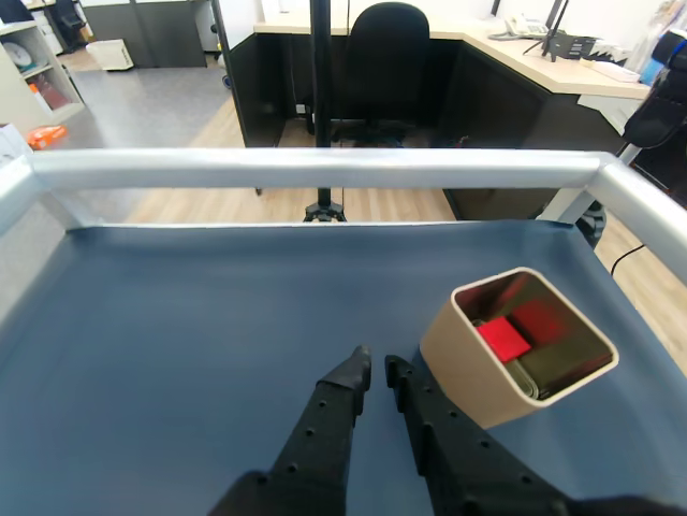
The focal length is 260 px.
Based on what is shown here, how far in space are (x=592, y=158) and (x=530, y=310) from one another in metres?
0.185

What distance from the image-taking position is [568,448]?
178 mm

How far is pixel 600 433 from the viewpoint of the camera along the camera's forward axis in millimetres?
182

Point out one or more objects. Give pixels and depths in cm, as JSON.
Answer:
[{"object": "cube", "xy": [501, 340], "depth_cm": 19.4}, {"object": "container", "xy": [462, 371], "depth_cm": 16.8}]

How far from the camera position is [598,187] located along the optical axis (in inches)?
9.89

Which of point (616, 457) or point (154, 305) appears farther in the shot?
point (154, 305)

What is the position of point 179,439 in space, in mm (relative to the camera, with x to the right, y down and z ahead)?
(-108, 126, 183)

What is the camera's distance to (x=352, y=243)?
27.9 cm

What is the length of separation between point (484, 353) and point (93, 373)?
0.925ft

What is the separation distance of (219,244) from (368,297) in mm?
165

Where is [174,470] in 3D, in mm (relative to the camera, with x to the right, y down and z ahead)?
(-107, 140, 173)

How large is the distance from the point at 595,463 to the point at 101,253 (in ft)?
1.488

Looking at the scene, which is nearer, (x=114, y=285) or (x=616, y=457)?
(x=616, y=457)

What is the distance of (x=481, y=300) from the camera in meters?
0.196

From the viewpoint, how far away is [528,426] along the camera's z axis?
18.6 cm

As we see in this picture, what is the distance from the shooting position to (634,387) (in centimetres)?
19.8

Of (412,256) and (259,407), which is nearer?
(259,407)

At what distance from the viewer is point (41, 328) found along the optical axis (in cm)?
22.7
